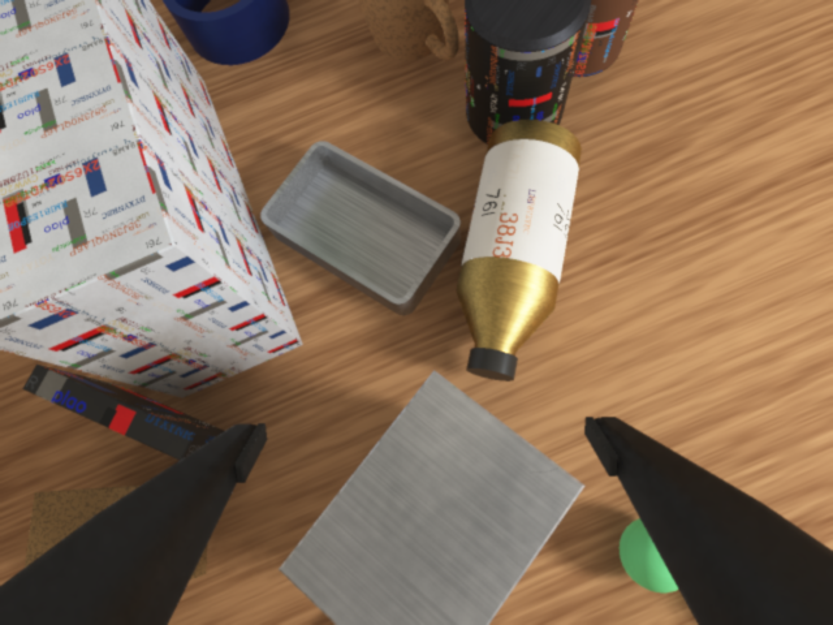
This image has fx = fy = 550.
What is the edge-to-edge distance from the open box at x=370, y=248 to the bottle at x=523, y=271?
about 0.8 centimetres
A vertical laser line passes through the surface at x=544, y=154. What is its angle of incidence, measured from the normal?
about 13 degrees
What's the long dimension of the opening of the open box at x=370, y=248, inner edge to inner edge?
about 12.0 centimetres
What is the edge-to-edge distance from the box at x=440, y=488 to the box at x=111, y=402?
about 9.7 centimetres
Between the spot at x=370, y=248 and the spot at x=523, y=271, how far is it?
about 12.6 centimetres
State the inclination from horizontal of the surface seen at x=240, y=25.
about 90 degrees
